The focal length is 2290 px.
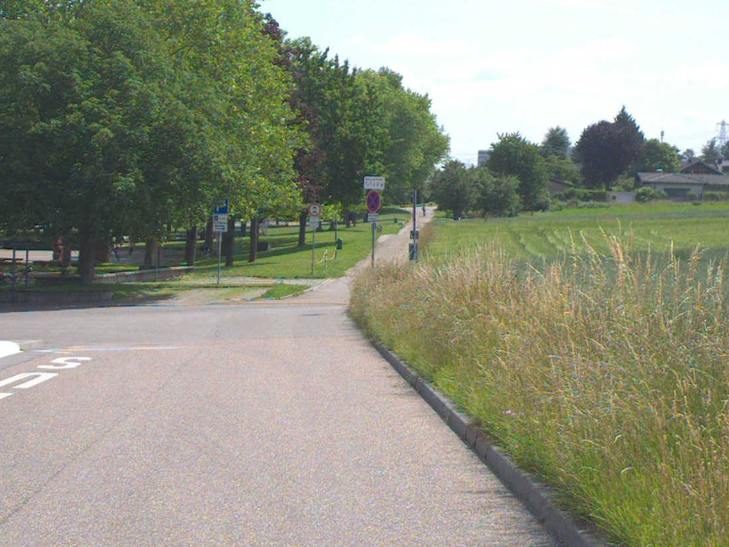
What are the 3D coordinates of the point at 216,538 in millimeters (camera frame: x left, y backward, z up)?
(771, -11899, -1372)

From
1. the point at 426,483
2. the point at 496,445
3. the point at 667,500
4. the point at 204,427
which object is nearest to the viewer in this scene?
the point at 667,500

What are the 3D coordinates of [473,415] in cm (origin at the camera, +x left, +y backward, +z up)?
(-96, -2011, -124)

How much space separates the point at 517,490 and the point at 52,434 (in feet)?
18.9

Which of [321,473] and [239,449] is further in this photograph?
[239,449]

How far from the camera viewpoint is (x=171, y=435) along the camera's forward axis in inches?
755

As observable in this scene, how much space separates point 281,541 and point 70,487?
308cm

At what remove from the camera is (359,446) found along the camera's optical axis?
18003mm

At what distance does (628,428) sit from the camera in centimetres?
1110

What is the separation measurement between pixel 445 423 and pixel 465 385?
7.74 feet

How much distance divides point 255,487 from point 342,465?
1726 millimetres

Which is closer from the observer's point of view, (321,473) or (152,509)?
(152,509)

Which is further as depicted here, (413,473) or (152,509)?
(413,473)

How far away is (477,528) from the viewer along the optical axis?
12461 millimetres

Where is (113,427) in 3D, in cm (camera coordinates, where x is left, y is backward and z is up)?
(220, -1999, -134)

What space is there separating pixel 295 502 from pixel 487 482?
1.82m

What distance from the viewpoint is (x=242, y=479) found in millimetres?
15222

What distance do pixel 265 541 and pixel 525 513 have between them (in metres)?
1.94

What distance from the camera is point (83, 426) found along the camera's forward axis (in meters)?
19.9

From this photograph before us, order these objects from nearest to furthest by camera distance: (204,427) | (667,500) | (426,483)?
(667,500)
(426,483)
(204,427)

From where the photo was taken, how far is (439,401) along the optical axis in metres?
24.0

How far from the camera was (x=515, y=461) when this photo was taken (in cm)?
1572

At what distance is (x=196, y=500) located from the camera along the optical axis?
13.8 metres
